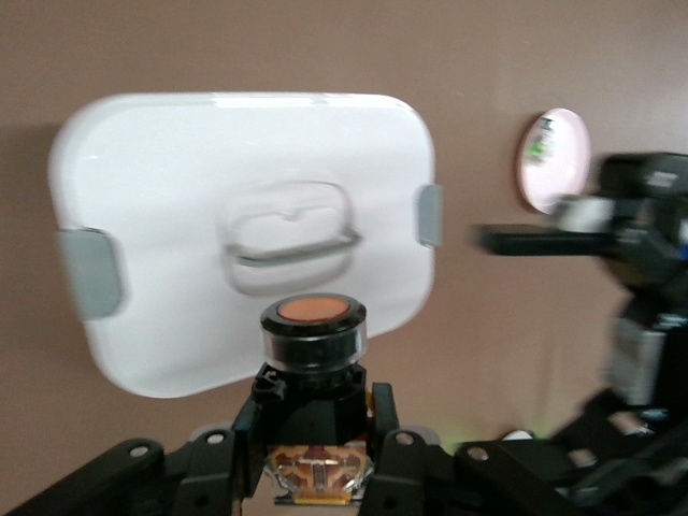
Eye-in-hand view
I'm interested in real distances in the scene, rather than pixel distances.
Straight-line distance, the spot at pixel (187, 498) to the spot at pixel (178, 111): 27.9 cm.
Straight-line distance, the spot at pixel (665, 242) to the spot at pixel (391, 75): 44.2 cm.
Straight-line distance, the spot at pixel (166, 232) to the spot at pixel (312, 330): 23.0 cm.
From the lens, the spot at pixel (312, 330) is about 12.2 cm away.
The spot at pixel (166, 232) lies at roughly 31.1 cm from the camera.
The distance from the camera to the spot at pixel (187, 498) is 8.8 cm.
